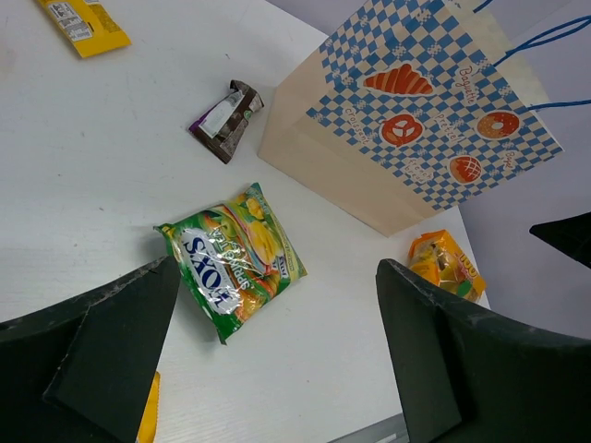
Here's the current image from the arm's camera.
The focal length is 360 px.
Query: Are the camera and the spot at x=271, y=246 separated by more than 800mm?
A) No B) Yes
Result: A
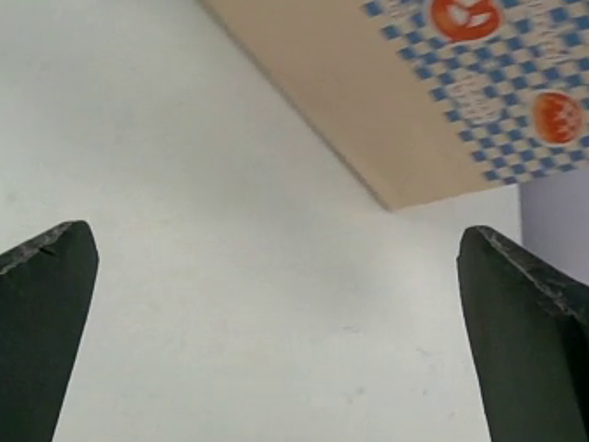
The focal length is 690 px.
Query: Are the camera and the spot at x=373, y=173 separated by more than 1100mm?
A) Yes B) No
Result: B
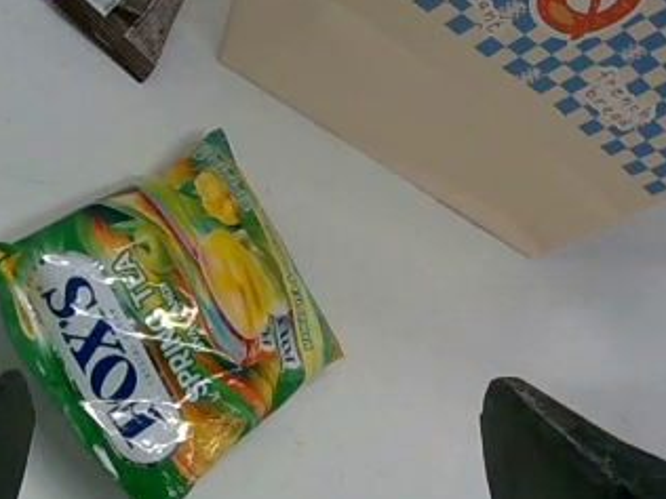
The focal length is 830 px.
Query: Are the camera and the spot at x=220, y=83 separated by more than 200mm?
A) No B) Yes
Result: B
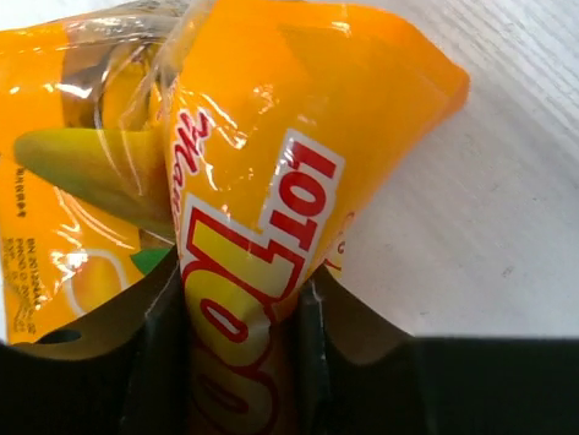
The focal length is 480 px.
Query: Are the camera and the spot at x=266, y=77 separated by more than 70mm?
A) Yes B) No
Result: A
